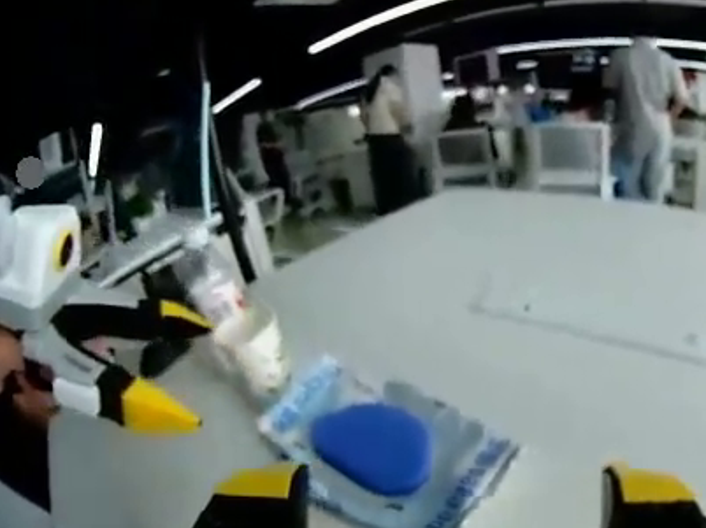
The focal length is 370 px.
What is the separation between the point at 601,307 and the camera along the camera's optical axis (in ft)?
1.18

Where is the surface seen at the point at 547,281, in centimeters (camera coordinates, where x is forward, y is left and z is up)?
(44.8, -25.7, -2.0)

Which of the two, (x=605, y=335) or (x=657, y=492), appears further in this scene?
(x=605, y=335)

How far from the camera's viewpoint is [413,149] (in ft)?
11.59

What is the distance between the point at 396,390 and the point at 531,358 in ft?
0.44

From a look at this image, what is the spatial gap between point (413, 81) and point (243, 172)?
2787 millimetres

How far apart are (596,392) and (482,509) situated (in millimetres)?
149

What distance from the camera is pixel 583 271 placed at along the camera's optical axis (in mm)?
447

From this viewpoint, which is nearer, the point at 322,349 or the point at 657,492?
the point at 657,492

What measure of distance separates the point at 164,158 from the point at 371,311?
519.5 centimetres

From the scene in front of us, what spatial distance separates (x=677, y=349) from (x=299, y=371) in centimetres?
40.6

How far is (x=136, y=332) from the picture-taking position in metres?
0.26

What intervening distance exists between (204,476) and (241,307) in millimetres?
190

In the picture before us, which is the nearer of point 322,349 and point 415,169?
point 322,349

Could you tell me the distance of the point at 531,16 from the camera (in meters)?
4.20

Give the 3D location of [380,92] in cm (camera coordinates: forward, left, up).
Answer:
(334.3, -17.9, 166.5)

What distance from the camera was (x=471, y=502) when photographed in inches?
7.18

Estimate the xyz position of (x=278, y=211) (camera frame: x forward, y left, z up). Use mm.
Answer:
(2906, 601, 418)

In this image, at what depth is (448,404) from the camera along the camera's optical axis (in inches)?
11.76

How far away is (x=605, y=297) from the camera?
0.38 metres

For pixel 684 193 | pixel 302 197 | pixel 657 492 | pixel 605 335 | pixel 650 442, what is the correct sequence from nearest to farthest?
1. pixel 657 492
2. pixel 650 442
3. pixel 605 335
4. pixel 684 193
5. pixel 302 197

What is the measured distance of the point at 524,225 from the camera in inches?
26.51

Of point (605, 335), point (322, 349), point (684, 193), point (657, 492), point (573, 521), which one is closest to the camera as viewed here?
point (657, 492)
